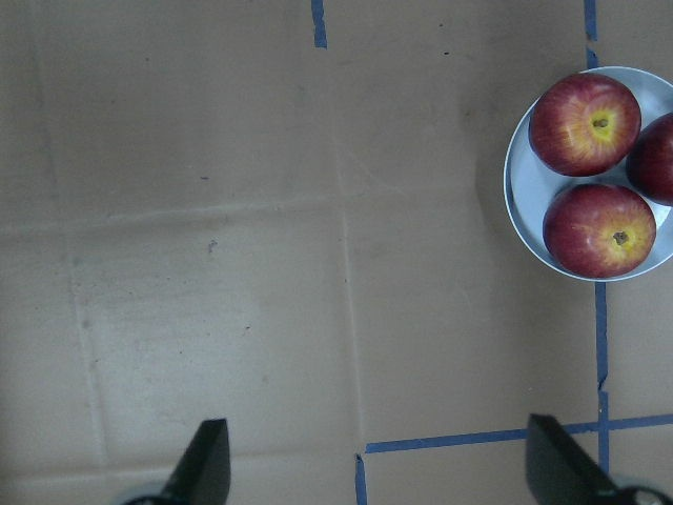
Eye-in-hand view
- How far must the end effector move forward until its tips are level with the plate @ (531, 184)? Answer in a sentence.
- Only counting the approach direction, the plate @ (531, 184) is forward of the fingertip plane by 281 mm.
- Relative to the hand, does the plate @ (531, 184) fall on the left or right? Answer in a sentence.
- Horizontally, the plate @ (531, 184) is offset from the gripper to the right.
- In the wrist camera's image, what's the vertical gap between the plate @ (531, 184) and the gripper's pointing direction? Answer in a sentence.
- The up/down move of the end effector in its own frame that lines it up with the plate @ (531, 184) is 93 mm up.
